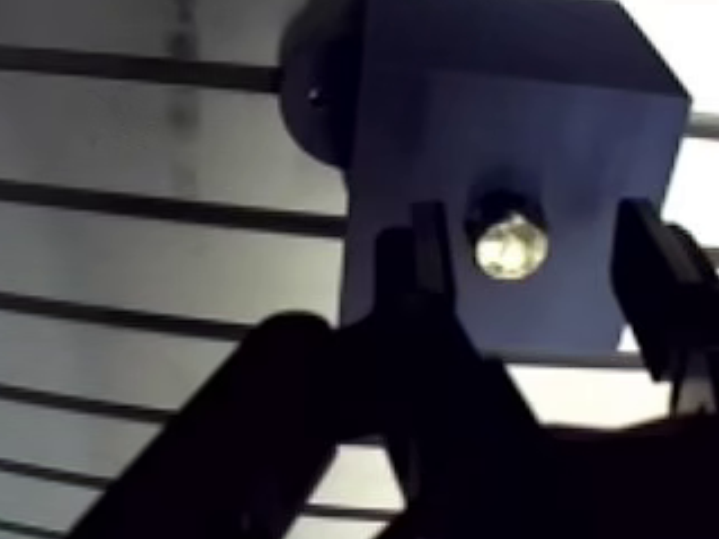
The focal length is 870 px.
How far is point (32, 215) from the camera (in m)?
0.284
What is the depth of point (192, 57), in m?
0.256
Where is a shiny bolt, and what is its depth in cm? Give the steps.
Pixel: (510, 242)
Edge pixels: (484, 269), (539, 227)
Apparent size = √((539 − 484)² + (269 − 227)²) = 69 px
Physical size ≈ 1.6 cm
Distance = focal length × physical size ÷ apparent size = 870 × 1.6 ÷ 69 = 20.2 cm
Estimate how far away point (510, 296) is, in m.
0.203
